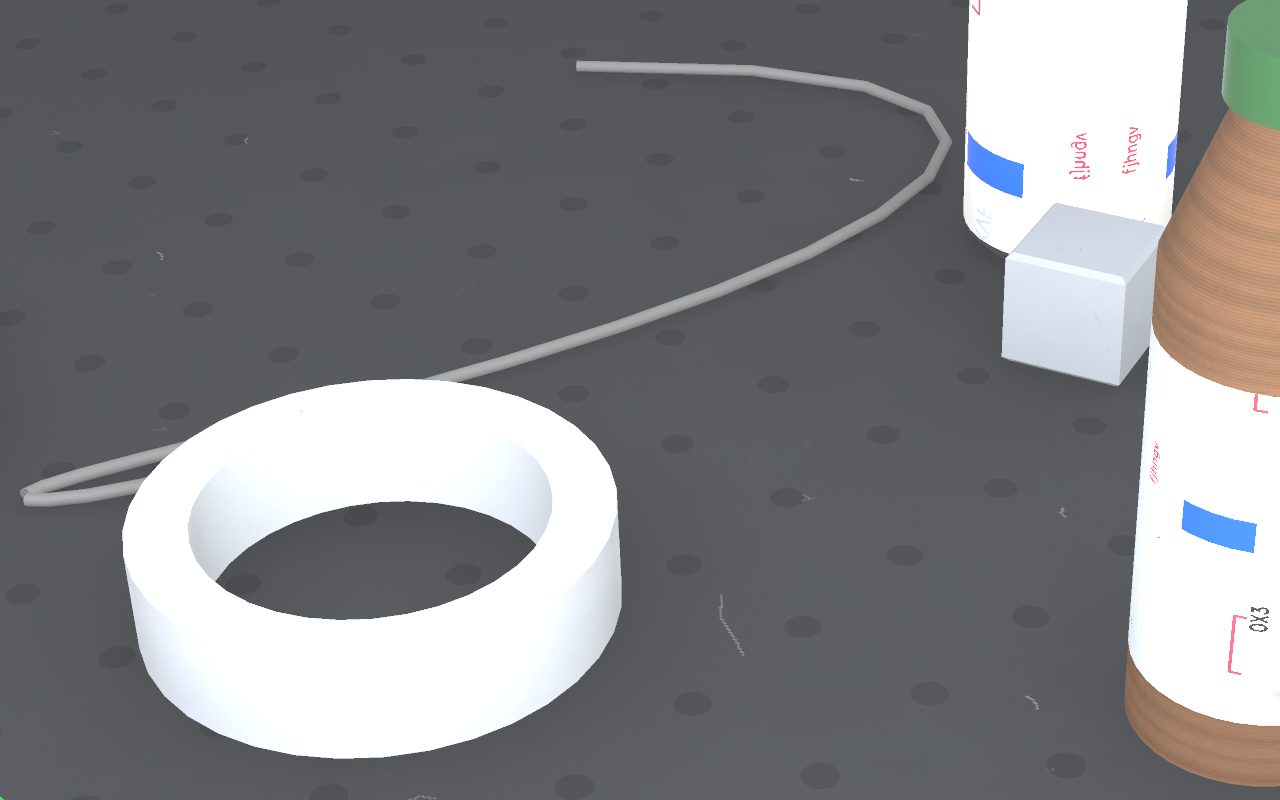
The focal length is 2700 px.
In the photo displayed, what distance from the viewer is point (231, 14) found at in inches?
32.95

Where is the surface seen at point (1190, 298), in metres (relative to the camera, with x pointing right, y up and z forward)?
(0.096, 0.018, 0.470)

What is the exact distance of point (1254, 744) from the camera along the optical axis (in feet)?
1.67

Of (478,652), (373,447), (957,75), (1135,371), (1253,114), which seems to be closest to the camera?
(1253,114)

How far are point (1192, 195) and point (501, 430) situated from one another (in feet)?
0.57

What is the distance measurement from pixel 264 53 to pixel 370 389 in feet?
0.78

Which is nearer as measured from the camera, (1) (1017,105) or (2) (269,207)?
(1) (1017,105)

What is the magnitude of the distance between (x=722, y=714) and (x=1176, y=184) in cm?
25.1

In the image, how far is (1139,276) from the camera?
0.63 meters

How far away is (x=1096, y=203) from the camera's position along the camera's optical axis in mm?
666

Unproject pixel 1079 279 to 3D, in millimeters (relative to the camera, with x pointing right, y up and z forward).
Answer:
(102, 28, 625)

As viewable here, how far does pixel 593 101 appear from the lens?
775 mm

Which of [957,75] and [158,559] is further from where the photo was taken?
[957,75]

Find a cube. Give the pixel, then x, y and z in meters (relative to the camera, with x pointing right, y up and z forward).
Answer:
(1081, 294), at (0.103, 0.025, 0.626)

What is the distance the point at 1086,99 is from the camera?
651mm

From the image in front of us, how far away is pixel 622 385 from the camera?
64.5 centimetres

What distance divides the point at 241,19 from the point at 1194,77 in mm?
290

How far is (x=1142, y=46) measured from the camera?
25.47 inches
